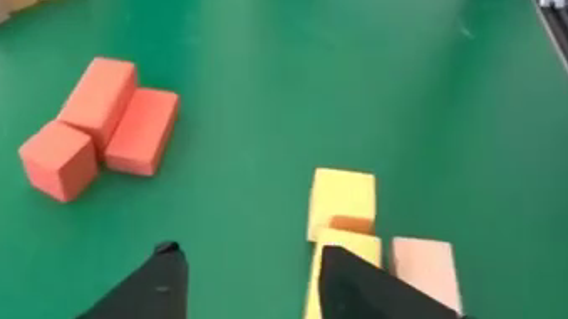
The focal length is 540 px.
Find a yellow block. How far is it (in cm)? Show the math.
Pixel: (344, 190)
Edges: (310, 204), (374, 207)
Apparent size = sqrt((374 - 310)^2 + (207 - 204)^2) = 64 px
Real size: about 3.2 cm
Distance = focal length * real size / apparent size = 540 * 3.2 / 64 = 27.0 cm
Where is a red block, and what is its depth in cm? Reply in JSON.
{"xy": [131, 153], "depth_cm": 31.8}
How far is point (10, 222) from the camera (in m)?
0.305
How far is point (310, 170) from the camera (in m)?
0.330
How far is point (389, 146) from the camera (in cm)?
34.2
